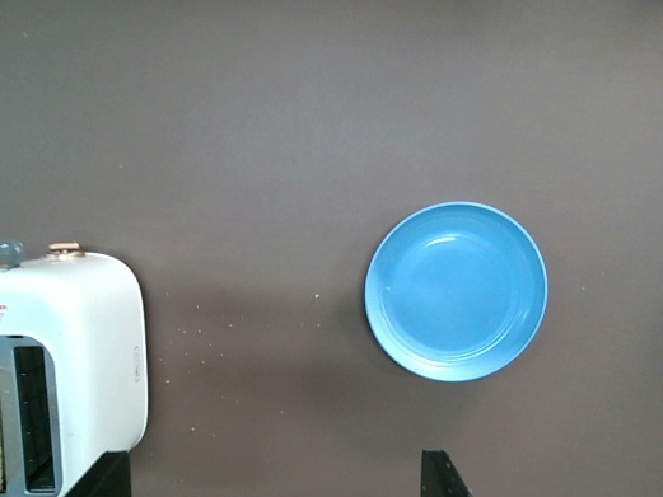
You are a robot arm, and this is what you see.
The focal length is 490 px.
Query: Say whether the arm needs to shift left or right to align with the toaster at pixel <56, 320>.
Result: left
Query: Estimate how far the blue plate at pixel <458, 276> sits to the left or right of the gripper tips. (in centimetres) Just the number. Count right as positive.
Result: 18
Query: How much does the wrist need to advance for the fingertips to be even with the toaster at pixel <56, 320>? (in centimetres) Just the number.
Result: 23
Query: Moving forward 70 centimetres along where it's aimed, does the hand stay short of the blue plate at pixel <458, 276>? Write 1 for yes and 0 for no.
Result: 0
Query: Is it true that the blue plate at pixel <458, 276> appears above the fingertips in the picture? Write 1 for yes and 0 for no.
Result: 1
